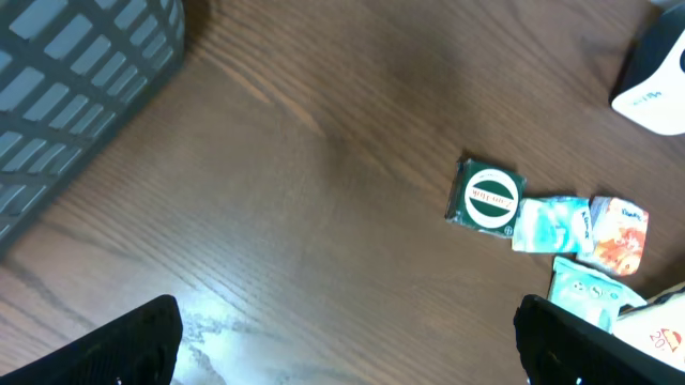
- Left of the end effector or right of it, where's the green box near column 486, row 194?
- Right.
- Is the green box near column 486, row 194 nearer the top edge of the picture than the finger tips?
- Yes.
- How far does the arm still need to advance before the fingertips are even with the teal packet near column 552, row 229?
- 21.3 centimeters.
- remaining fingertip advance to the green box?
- 22.6 centimeters.
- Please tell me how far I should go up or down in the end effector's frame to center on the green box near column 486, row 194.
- Down 7.4 centimeters.
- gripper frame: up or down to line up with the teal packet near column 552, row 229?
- Down.
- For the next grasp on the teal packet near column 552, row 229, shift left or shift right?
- Right.
